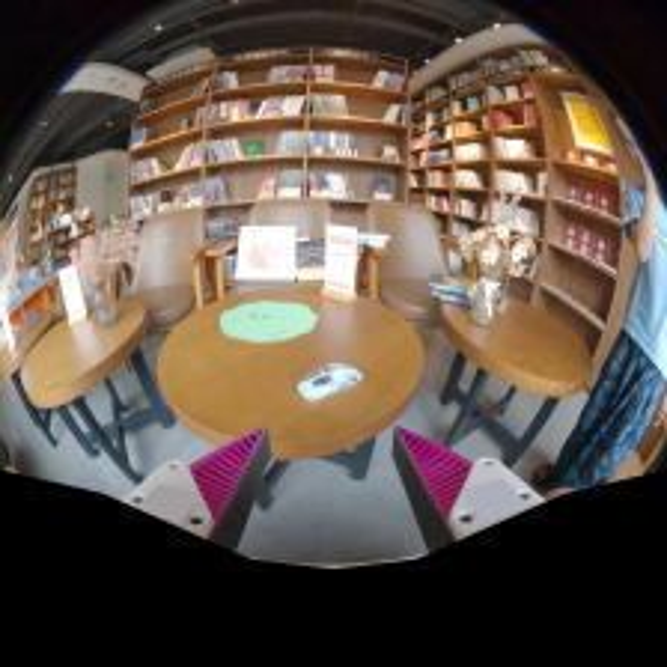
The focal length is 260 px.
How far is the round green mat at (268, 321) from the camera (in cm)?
66.8
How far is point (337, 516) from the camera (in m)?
0.66
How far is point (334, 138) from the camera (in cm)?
169.5
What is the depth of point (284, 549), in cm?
53.9
